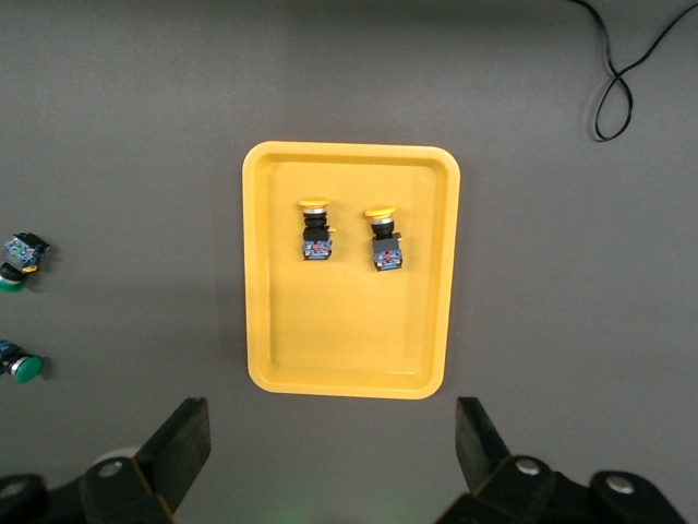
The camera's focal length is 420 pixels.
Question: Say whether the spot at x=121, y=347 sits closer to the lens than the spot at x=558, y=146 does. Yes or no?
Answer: no

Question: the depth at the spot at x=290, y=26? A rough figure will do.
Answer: 0.51 meters

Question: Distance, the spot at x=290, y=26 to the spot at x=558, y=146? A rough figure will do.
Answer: 0.36 meters

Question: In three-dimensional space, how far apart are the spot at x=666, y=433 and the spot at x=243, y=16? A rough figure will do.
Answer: 0.80 meters

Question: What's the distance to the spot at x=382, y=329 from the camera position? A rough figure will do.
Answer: 0.59 meters

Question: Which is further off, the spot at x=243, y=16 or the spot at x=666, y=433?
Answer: the spot at x=666, y=433

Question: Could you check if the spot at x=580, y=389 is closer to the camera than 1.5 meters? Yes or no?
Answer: yes

